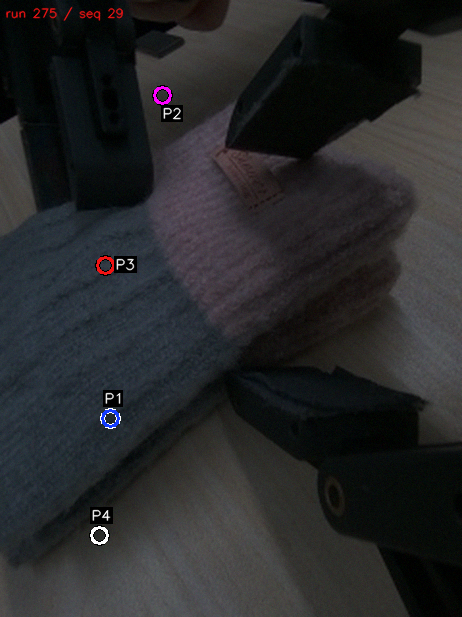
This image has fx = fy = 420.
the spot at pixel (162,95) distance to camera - 23 centimetres
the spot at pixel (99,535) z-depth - 10 centimetres
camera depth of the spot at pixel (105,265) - 12 centimetres
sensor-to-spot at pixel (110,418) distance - 10 centimetres
